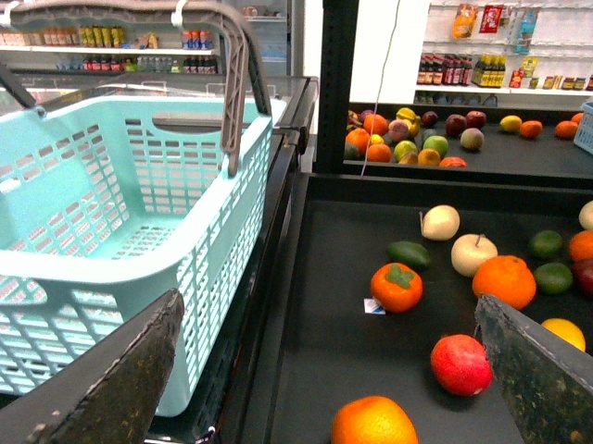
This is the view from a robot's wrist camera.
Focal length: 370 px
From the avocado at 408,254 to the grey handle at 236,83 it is 0.552 m.
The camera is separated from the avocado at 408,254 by 0.717 m.
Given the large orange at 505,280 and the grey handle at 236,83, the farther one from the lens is the large orange.
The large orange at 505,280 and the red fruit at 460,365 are 0.211 m apart.
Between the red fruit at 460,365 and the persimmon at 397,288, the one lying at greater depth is the persimmon.
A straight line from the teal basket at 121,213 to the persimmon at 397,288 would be 0.443 m long.
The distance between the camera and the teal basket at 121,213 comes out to 0.518 m.
